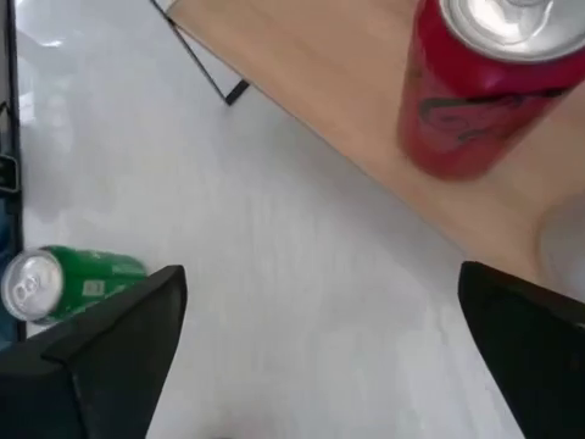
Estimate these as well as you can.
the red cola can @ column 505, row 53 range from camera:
119 millimeters
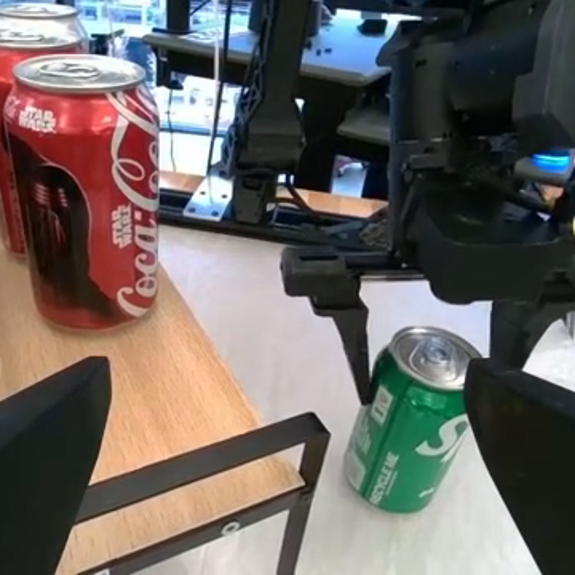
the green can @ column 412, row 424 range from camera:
303 millimeters
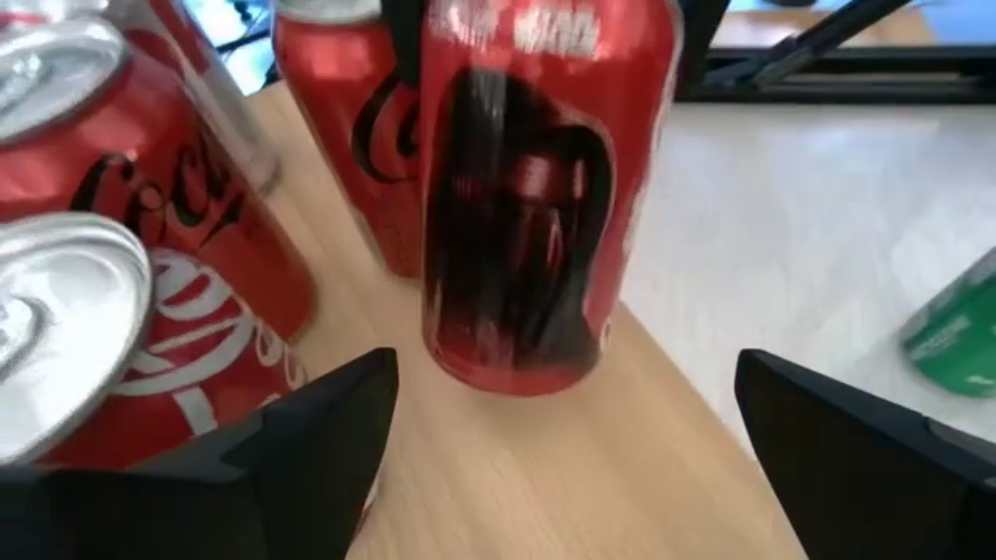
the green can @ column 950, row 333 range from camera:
301 millimeters
